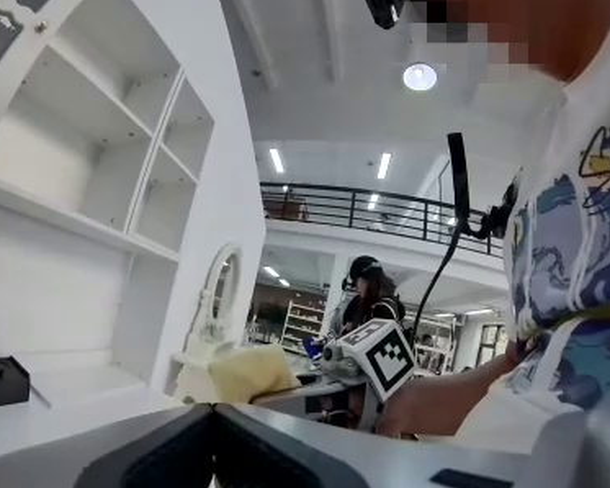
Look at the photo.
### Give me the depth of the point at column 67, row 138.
about 51.2 centimeters

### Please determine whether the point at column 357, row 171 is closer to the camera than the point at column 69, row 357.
nope

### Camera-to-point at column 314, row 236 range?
about 490.5 centimeters

